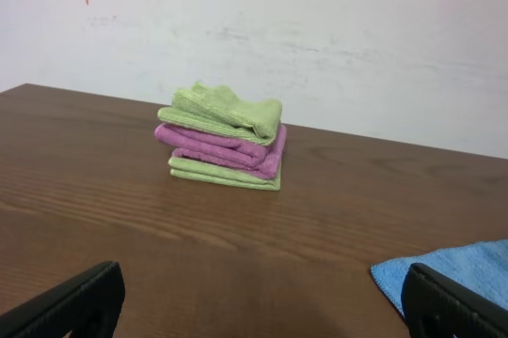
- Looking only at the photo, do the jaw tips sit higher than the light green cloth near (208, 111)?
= no
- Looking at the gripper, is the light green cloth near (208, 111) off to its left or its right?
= left
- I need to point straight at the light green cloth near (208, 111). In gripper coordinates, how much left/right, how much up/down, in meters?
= left: 0.066 and down: 0.032
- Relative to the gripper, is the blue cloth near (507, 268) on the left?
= no
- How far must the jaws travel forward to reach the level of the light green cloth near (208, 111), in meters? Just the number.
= 0.311
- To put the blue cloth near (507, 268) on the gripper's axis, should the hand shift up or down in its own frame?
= down
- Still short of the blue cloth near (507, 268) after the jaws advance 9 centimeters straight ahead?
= yes
